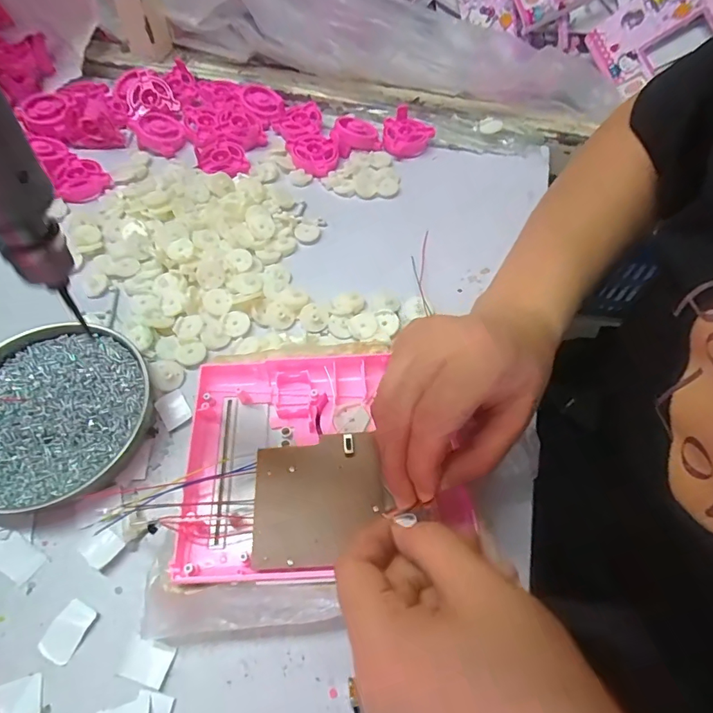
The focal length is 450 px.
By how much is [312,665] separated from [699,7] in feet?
2.26

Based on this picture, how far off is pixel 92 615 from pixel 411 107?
53.6 cm

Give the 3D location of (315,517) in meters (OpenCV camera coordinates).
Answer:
(-0.023, 0.090, 0.253)

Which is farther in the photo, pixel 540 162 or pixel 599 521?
pixel 540 162

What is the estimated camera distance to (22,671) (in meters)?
0.24

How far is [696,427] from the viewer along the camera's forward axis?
20.1 centimetres

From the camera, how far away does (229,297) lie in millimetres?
366

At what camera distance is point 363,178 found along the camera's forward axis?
0.46m

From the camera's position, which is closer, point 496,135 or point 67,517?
point 67,517

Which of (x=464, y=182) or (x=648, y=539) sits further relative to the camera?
(x=464, y=182)

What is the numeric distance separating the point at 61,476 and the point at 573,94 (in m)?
0.58

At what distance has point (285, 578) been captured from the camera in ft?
0.77

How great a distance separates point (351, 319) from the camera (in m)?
0.36

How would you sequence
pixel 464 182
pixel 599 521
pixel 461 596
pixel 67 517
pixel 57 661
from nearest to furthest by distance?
1. pixel 461 596
2. pixel 57 661
3. pixel 67 517
4. pixel 599 521
5. pixel 464 182

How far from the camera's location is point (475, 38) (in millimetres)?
512

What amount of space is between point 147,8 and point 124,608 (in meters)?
0.62

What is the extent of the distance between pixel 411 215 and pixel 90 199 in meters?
0.31

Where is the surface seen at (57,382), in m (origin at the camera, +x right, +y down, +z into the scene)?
(-0.214, 0.019, 0.316)

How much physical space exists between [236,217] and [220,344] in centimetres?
13.0

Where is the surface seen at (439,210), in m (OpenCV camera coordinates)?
(0.080, -0.143, 0.450)

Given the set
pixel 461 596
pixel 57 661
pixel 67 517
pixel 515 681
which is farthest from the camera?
pixel 67 517

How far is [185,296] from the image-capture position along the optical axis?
0.37 metres

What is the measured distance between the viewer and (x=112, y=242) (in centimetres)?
40.5
